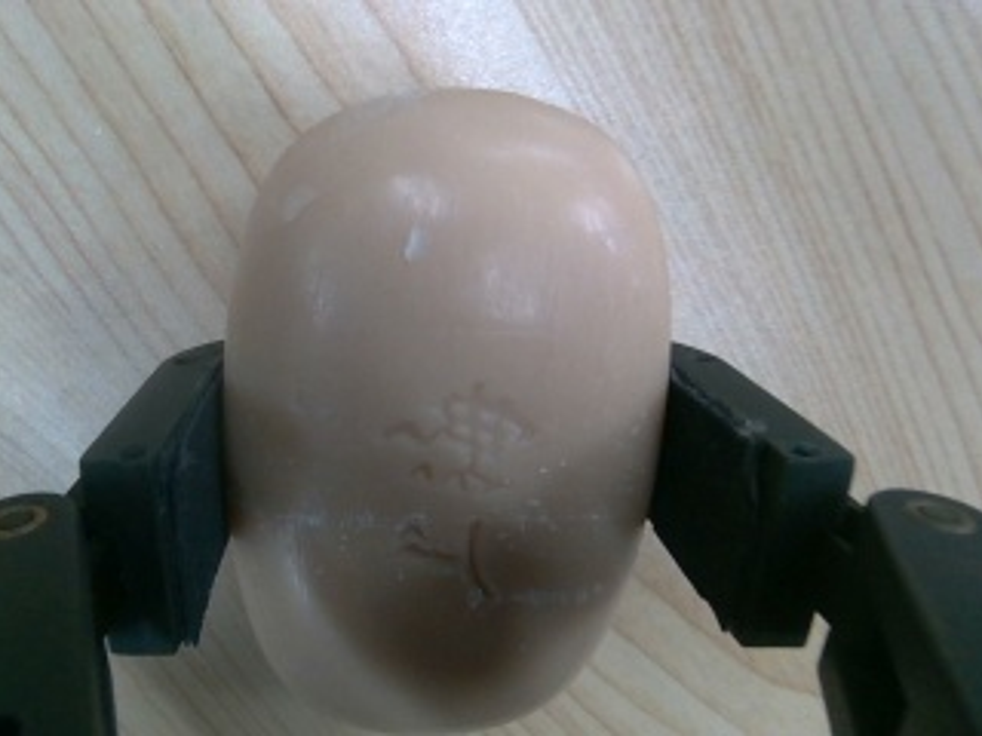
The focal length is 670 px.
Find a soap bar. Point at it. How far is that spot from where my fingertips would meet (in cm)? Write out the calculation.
Where the fingertips would meet: at (450, 406), depth ≈ 11.2 cm
Soap bar: at (446, 372), depth ≈ 7.3 cm
Forward = object depth − fingertip depth = 7.3 − 11.2 = -3.9 cm
Right of the fingertips ≈ -0.3 cm
Down from the fingertips ≈ -0.6 cm
Straight-line distance = √(forward² + right² + down²) = √((-3.9)² + (-0.3)² + (-0.6)²) = 4.0 cm
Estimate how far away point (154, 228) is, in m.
0.11
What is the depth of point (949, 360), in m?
0.12
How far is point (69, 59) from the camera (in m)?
0.10
